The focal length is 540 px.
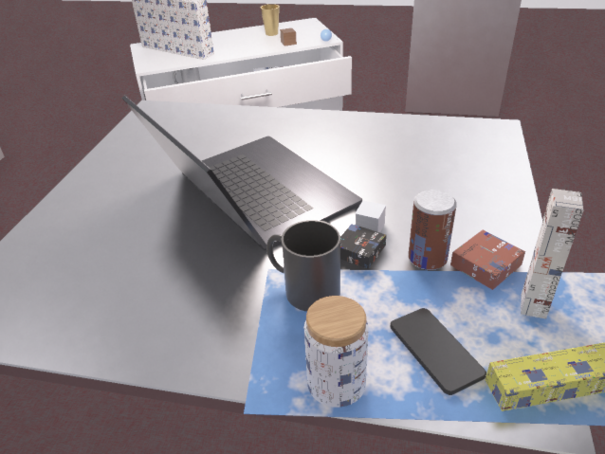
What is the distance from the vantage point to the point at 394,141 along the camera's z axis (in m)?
1.242

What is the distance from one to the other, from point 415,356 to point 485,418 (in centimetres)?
11.9

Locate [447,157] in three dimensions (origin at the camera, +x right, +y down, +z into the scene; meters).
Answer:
(0.315, -0.151, 1.177)

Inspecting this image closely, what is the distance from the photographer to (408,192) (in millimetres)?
1078

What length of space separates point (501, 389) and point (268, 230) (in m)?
0.477

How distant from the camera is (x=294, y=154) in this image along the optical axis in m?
1.194

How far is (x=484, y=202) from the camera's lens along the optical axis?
104.2cm

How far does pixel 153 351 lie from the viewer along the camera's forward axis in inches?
31.02

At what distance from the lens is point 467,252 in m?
0.882

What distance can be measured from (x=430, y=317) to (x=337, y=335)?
238 mm

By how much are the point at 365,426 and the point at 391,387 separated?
0.064 meters

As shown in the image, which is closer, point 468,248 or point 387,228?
point 468,248

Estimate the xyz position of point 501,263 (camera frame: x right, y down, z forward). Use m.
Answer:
(0.315, 0.059, 0.857)

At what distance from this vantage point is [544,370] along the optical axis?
2.253 feet

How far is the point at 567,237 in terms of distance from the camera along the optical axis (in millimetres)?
710

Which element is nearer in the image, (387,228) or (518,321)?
(518,321)

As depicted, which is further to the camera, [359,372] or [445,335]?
[445,335]
